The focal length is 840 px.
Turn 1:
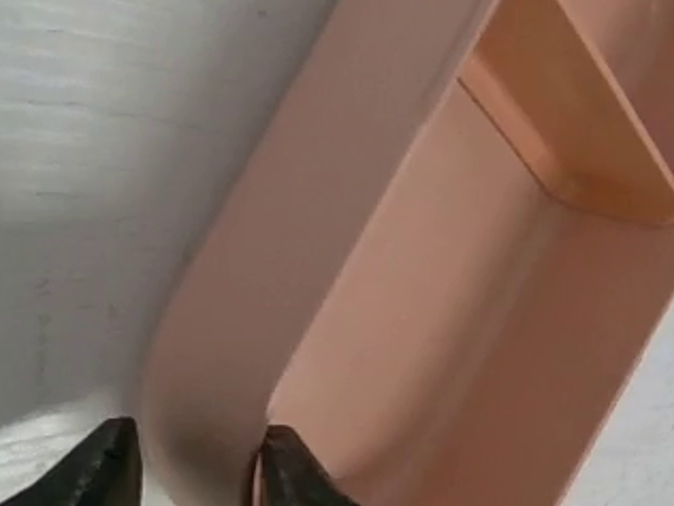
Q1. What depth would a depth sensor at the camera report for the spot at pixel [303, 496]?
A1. 4.0 in.

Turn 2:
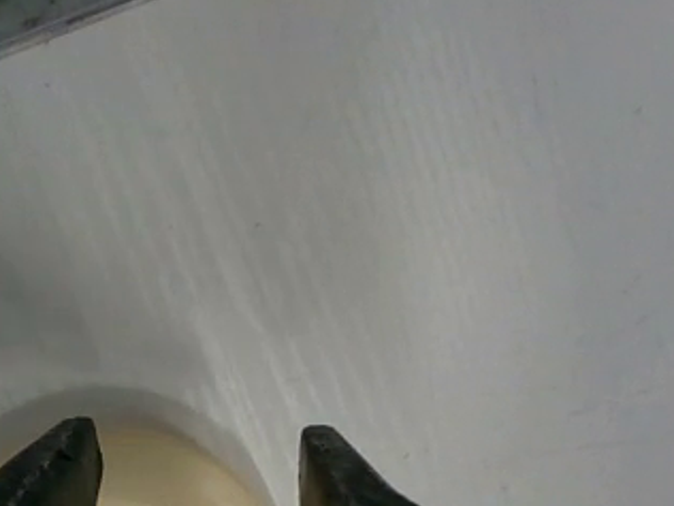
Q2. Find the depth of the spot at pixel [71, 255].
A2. 6.0 in.

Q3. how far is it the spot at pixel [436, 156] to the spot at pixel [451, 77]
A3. 0.6 in.

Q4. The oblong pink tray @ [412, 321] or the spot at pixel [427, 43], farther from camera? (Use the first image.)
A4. The oblong pink tray @ [412, 321].

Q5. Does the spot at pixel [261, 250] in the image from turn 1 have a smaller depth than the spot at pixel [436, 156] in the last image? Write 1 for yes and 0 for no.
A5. 1

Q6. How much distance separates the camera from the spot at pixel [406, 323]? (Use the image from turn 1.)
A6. 8.0 in.

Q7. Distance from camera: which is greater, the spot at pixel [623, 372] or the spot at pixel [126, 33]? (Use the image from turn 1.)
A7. The spot at pixel [623, 372].

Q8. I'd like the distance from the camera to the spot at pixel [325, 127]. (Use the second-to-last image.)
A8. 5.9 in.

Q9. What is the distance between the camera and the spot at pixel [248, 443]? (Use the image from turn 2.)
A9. 6.9 in.

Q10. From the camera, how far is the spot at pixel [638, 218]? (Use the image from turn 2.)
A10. 7.5 in.

